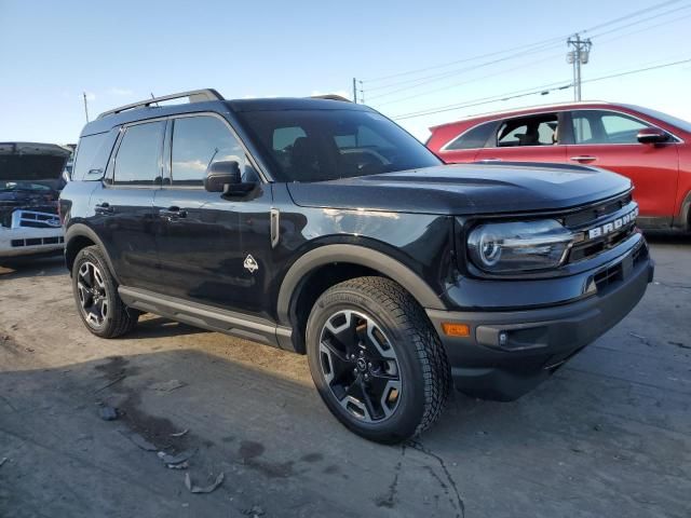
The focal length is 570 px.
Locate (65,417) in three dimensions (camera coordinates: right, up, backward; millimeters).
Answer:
(-1684, -951, -3441)

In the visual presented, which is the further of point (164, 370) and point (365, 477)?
point (164, 370)

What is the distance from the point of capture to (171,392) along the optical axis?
3742 mm

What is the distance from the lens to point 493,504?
242cm

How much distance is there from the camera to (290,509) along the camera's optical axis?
2.46m

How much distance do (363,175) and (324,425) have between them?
1483 millimetres

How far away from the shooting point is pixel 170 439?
123 inches

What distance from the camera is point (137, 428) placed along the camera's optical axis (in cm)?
326

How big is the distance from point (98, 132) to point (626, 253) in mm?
4289

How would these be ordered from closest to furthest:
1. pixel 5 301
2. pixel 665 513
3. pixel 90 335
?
pixel 665 513, pixel 90 335, pixel 5 301

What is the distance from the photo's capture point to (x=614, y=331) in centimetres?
434

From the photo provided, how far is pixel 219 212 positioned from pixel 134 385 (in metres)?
1.39

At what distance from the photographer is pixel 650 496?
2.39 meters

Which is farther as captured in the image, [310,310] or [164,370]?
[164,370]

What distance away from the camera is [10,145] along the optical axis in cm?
853

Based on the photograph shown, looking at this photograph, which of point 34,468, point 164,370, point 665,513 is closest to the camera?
point 665,513

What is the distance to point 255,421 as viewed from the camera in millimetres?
3268

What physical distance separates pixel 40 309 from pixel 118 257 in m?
2.29

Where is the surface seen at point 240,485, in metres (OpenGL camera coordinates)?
(-0.49, -1.05, -2.66)

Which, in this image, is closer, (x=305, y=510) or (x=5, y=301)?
(x=305, y=510)

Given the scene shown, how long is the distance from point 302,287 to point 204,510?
3.96 ft

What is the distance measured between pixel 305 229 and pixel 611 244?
1591mm

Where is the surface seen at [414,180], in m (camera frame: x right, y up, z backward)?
(0.36, 0.41, -2.98)
